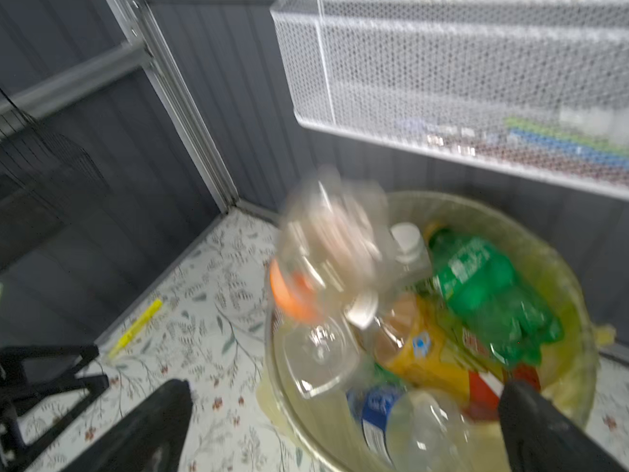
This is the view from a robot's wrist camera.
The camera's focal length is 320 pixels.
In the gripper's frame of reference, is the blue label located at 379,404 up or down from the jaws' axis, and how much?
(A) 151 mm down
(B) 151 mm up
(A) 151 mm down
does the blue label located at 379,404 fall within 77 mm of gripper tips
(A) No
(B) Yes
(A) No
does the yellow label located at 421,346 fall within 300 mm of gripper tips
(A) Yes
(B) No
(A) Yes
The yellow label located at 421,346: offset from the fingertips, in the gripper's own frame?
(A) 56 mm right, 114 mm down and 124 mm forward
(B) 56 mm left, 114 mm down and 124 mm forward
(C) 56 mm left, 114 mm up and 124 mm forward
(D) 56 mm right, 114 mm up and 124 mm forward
(A) 56 mm right, 114 mm down and 124 mm forward
